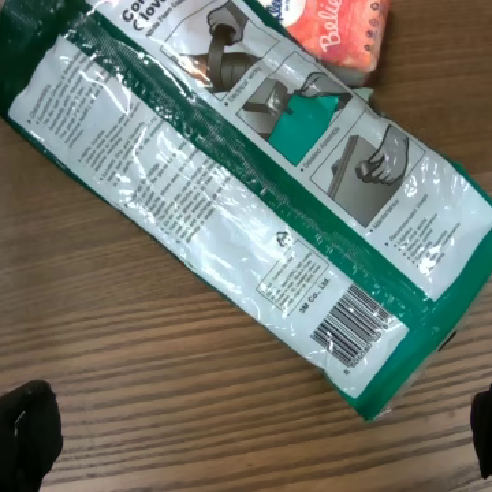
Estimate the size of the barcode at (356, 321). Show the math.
True size ≈ 3.5 cm
Endpoints: (332, 353), (373, 300)
Size in pixels = √((373 - 332)² + (353 - 300)²) = 67 px
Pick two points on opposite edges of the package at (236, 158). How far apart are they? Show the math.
True size ≈ 12.0 cm
Endpoints: (165, 245), (315, 62)
Size in pixels = √((315 - 165)² + (245 - 62)²) = 237 px
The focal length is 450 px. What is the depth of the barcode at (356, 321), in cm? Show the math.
Depth = focal length × true size / size in pixels = 450 × 3.5 / 67 = 23.5 cm
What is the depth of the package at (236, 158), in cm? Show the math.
Depth = focal length × true size / size in pixels = 450 × 12.0 / 237 = 22.8 cm
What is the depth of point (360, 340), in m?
0.23
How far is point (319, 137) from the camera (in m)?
0.22
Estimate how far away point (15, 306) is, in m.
0.24
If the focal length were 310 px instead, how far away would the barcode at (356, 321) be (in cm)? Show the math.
Depth = focal length × true size / size in pixels = 310 × 3.5 / 67 = 16.2 cm
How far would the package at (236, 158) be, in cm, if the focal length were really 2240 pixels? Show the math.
Depth = focal length × true size / size in pixels = 2240 × 12.0 / 237 = 113.4 cm
